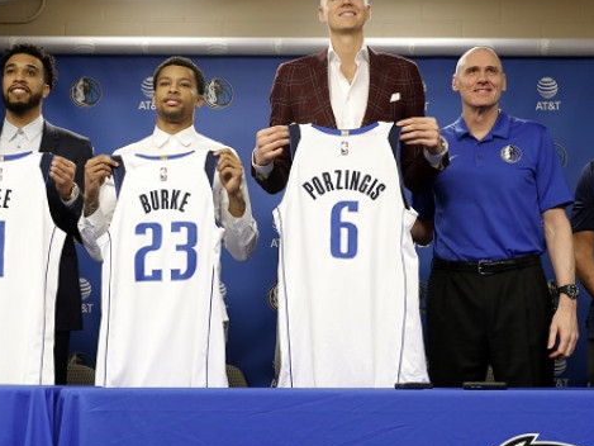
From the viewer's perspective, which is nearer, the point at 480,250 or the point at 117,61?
the point at 480,250

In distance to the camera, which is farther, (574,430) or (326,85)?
(326,85)

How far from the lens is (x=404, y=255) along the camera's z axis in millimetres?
2672

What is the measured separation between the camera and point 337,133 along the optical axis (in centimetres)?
275

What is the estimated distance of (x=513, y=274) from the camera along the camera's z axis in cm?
297

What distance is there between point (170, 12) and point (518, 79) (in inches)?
76.4

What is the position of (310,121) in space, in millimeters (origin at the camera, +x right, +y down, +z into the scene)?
(46, -340, 2965)

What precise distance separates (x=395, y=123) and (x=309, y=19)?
2395 mm

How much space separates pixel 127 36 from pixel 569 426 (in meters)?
3.71

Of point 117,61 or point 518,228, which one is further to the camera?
point 117,61

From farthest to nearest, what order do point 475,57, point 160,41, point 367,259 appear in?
point 160,41 > point 475,57 > point 367,259

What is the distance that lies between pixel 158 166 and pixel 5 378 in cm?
80

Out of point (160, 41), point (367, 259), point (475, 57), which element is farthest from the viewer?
point (160, 41)

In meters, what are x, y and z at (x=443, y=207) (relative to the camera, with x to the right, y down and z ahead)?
(0.51, -0.05, 3.09)

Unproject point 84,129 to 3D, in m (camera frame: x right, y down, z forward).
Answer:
(-1.13, -0.50, 4.68)

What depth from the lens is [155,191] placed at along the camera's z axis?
271cm

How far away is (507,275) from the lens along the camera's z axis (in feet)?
9.73

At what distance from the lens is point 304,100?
2992 millimetres

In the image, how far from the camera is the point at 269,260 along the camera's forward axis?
4.59 m

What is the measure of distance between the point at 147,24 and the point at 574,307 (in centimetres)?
301

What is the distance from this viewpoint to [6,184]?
278cm

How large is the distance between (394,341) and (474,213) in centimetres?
64

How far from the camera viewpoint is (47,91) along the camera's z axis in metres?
3.40
